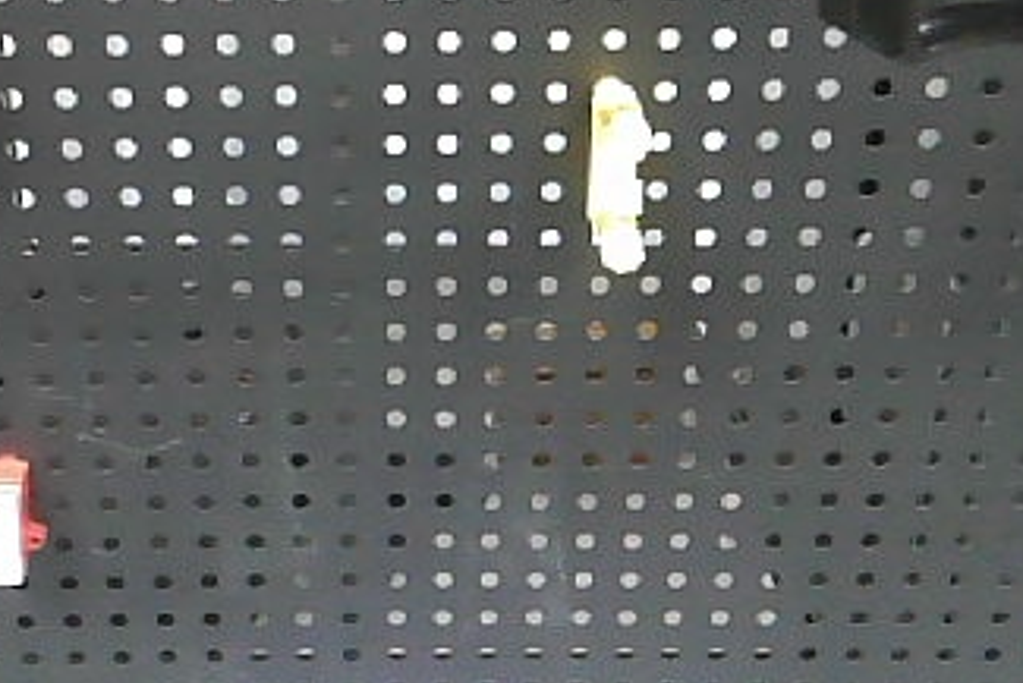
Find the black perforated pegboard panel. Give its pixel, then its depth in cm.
(118, 221), 46.4 cm
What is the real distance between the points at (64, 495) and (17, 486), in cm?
1.8
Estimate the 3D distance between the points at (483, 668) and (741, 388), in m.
0.137
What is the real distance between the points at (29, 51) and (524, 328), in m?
0.170
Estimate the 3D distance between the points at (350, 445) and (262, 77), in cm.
12.7
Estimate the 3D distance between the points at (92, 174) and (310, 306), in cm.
7.8
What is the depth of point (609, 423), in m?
0.498
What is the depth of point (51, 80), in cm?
44.4
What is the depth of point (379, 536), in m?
0.518
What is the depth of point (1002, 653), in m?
0.541
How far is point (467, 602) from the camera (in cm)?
52.8
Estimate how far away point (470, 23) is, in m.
0.440
